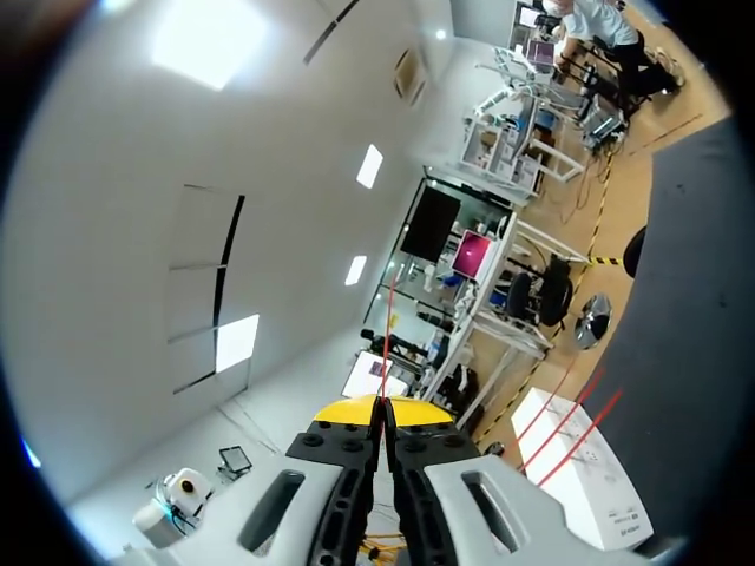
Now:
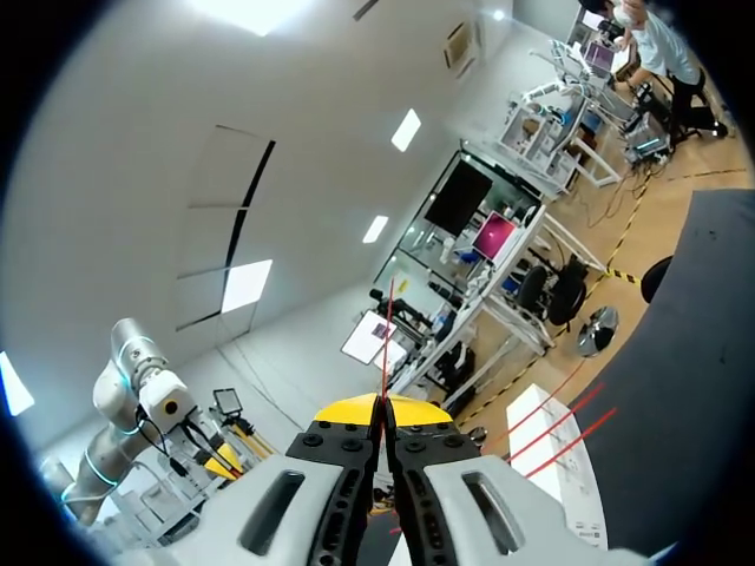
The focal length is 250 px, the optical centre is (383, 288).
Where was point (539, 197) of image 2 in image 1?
[510, 206]
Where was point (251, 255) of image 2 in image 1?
[237, 311]
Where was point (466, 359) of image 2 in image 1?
[468, 379]
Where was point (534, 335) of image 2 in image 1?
[531, 341]
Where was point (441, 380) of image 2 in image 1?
[448, 405]
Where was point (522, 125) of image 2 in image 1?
[480, 140]
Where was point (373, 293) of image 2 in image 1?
[364, 333]
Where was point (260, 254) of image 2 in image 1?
[246, 309]
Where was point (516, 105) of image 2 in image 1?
[471, 121]
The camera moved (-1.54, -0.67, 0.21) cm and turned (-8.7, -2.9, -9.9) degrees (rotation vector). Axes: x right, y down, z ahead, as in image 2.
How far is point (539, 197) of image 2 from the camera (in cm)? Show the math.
Match in image 1: (510, 206)
Lens distortion: too large to triangulate
Estimated depth ≈ 456.9 cm
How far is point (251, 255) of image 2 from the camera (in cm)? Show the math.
Match in image 1: (237, 311)
Lens distortion: too large to triangulate
Estimated depth ≈ 222.6 cm
